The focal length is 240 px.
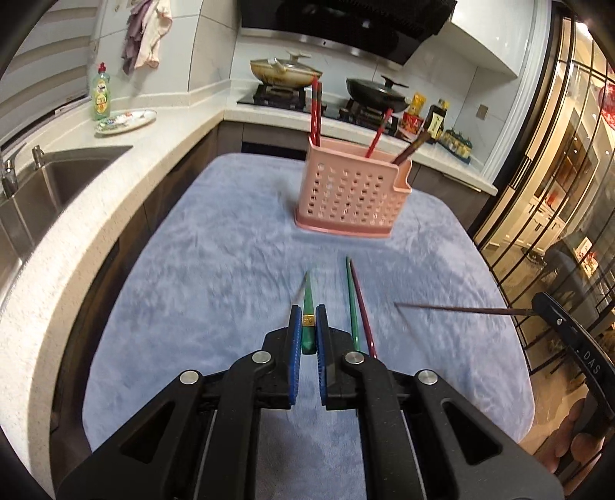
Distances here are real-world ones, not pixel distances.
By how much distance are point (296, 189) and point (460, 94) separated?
1.471 metres

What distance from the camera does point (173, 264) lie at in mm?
291

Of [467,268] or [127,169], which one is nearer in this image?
[127,169]

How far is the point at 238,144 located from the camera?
0.778 metres

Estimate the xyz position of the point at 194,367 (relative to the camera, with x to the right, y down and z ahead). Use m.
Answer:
(-0.120, 0.125, 0.206)

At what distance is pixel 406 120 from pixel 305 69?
667 mm

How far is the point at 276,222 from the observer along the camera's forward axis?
40.1 cm

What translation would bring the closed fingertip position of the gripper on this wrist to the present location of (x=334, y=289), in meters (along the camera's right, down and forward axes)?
(0.037, 0.020, 0.194)

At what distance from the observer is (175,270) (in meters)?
0.284

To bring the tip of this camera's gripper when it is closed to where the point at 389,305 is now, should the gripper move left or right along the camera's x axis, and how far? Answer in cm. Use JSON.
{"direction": "right", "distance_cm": 11.8}

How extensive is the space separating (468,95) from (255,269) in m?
1.697

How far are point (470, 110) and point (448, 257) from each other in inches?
52.03

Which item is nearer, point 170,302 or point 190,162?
point 170,302

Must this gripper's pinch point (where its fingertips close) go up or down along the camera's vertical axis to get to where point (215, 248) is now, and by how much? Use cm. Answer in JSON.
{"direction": "up", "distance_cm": 3.7}

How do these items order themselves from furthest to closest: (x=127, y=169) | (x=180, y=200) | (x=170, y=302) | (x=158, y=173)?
(x=180, y=200), (x=158, y=173), (x=127, y=169), (x=170, y=302)

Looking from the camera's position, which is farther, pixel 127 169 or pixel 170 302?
pixel 127 169

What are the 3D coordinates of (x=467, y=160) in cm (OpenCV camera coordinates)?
(92.2, -51.5, 106.7)

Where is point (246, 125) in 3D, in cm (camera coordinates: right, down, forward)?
(-21.5, -43.4, 72.5)

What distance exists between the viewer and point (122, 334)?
0.660ft

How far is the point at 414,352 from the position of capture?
0.891 feet

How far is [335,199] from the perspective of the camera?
0.364 metres

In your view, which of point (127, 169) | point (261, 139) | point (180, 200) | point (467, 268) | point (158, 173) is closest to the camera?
point (127, 169)

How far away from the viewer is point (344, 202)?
0.369 meters

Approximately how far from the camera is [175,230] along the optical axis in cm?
33.5

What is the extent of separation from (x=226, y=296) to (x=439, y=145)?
142.1cm

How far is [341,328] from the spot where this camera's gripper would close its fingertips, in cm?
17.0

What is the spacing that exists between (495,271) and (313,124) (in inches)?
49.64
